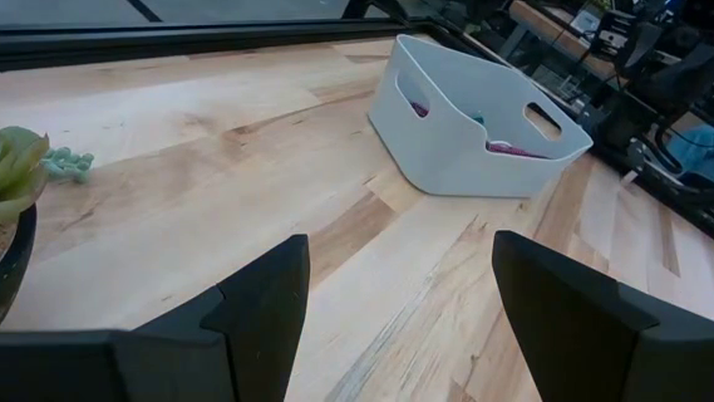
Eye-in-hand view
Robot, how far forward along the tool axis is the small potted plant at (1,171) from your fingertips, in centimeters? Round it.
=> 3 centimeters
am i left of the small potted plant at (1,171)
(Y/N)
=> N
